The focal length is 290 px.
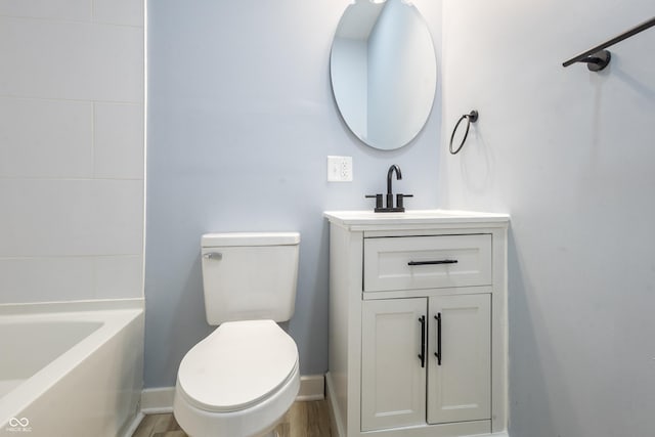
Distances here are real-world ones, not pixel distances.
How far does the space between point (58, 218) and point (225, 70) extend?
0.93 metres

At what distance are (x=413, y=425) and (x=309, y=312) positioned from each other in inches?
23.8

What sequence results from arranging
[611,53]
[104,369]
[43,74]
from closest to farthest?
[611,53]
[104,369]
[43,74]

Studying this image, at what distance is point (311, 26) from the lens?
1.35 meters

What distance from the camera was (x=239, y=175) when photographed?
1.32 meters

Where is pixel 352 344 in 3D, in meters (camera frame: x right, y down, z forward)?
(0.08, 0.39, 0.91)

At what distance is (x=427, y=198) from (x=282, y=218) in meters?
0.72

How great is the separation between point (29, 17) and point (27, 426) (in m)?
1.46

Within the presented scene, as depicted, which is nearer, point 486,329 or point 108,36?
point 486,329

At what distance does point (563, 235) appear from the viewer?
81 centimetres

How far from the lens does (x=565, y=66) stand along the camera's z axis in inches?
28.5

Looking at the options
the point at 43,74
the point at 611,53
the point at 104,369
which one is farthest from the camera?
the point at 43,74

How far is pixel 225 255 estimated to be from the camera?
1176 mm

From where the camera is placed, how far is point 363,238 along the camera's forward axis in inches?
36.1

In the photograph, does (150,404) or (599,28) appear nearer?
(599,28)

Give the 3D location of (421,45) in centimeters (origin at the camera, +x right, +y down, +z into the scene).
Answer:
(46, -85, 144)

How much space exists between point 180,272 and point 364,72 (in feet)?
4.08

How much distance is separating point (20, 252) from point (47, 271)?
123mm

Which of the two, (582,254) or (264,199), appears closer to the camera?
(582,254)

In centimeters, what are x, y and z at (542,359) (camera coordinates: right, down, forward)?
(64, 42, 88)

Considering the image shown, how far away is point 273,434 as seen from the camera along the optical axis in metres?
1.03

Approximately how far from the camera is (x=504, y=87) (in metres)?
1.04

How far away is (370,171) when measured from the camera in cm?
140
